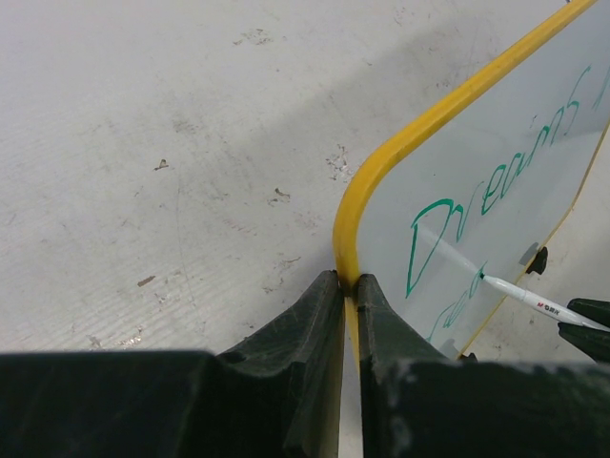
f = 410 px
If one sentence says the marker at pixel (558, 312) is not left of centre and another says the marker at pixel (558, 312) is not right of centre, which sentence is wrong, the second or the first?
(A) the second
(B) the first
A
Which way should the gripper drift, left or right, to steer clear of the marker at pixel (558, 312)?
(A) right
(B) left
B
